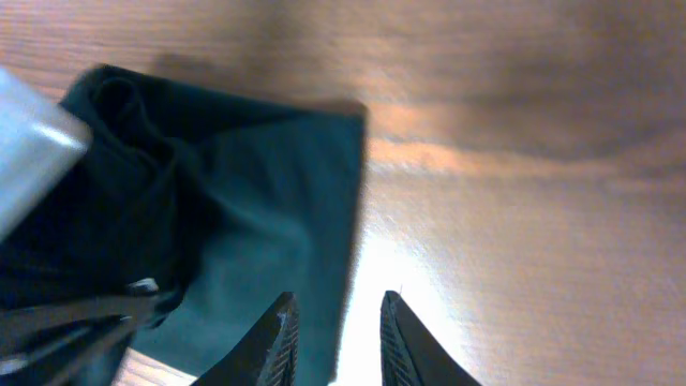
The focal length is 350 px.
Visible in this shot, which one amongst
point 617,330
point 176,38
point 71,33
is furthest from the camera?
point 71,33

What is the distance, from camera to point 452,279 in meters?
0.21

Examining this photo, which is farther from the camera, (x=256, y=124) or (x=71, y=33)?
(x=71, y=33)

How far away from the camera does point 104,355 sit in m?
0.15

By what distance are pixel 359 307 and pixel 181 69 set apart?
21.7 cm

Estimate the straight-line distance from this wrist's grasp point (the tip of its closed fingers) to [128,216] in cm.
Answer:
13.2

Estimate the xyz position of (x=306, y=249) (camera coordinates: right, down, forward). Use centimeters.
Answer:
(-2.3, 3.9, 23.4)

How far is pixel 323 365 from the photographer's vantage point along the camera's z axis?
232mm

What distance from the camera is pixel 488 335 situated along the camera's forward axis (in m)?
0.21

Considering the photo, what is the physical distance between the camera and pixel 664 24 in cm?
18.8

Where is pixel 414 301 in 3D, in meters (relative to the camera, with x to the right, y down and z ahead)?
(0.047, 0.070, 0.219)

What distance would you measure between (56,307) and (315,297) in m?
0.15

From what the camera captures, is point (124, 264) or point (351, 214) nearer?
point (124, 264)

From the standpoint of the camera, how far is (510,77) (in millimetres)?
207

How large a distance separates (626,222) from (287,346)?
0.20m

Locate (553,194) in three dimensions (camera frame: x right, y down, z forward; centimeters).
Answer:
(12.4, 0.2, 20.1)

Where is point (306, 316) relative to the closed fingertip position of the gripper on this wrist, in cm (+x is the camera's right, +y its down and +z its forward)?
(-2.3, 5.0, 14.0)

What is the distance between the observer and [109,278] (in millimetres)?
155

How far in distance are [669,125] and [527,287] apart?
116mm

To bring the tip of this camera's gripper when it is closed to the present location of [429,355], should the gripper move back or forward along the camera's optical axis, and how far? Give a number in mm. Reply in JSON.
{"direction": "back", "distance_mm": 32}

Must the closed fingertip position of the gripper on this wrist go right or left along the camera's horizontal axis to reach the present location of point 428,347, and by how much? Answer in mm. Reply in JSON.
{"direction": "right", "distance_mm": 17}

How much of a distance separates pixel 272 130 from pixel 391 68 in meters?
0.09

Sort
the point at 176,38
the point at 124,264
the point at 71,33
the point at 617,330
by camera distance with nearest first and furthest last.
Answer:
the point at 124,264, the point at 617,330, the point at 176,38, the point at 71,33

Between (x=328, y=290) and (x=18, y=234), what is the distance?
0.16 m

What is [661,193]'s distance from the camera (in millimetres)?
188

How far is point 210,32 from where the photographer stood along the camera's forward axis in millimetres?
256
